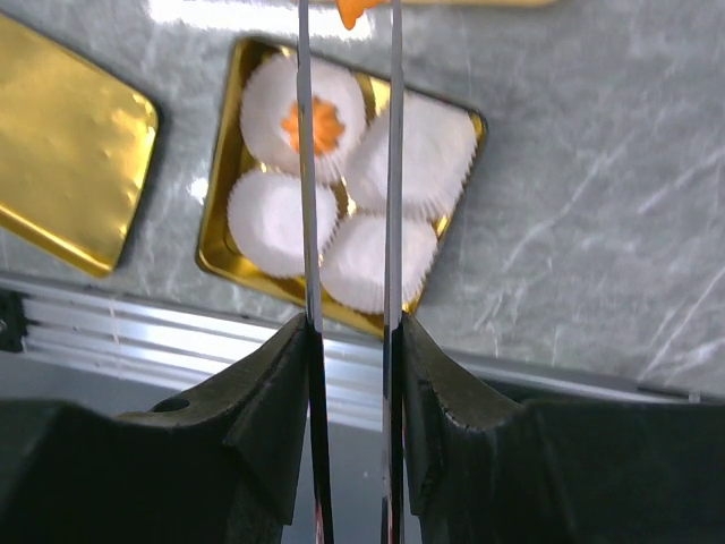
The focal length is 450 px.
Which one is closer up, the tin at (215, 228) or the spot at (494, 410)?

the spot at (494, 410)

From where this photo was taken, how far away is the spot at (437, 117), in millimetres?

319 millimetres

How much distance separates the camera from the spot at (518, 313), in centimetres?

36.3 centimetres

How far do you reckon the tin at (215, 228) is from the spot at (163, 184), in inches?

3.0 inches

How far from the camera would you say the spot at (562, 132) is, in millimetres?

311 millimetres

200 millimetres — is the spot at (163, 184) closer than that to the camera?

no

